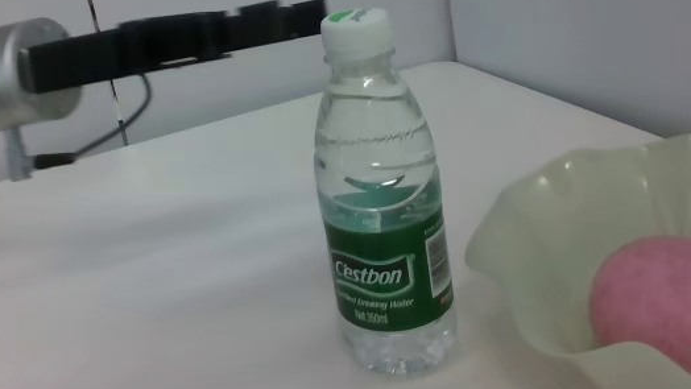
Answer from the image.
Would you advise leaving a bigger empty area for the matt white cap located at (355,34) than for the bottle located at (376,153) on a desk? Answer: no
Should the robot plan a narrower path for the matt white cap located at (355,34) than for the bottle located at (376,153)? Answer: yes
